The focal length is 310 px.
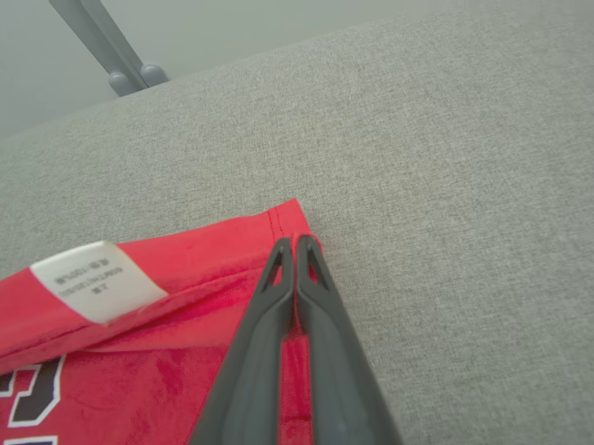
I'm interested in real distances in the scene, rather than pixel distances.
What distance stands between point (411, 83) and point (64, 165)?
27.7cm

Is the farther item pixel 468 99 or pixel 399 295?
pixel 468 99

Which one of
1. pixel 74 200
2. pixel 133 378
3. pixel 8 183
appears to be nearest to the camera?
pixel 133 378

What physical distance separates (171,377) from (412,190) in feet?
0.52

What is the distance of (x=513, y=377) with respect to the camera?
12.6cm

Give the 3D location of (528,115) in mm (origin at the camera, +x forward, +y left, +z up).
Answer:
(189, -141, 66)

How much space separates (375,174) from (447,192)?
0.04m

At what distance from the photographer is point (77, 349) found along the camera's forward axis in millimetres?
148

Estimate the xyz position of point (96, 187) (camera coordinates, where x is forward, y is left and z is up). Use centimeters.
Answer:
(21.7, 14.8, 2.6)

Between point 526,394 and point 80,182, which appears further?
point 80,182

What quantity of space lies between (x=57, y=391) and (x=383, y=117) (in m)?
0.24

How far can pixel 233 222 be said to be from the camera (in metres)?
0.16

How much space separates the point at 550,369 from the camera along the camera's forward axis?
12.5 centimetres

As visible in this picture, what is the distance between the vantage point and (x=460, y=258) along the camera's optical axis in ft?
0.50

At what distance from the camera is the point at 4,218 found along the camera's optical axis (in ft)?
0.72

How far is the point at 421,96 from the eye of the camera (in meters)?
0.21

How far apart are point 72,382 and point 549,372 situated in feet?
0.72

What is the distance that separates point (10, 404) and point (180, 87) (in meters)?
0.26

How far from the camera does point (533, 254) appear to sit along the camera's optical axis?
0.15 meters

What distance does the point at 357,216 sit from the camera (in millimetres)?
171

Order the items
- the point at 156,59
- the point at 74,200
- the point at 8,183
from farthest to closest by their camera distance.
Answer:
1. the point at 156,59
2. the point at 8,183
3. the point at 74,200

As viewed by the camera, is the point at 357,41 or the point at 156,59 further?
the point at 156,59

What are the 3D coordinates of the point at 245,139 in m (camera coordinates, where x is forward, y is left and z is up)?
(0.215, 0.036, 0.059)
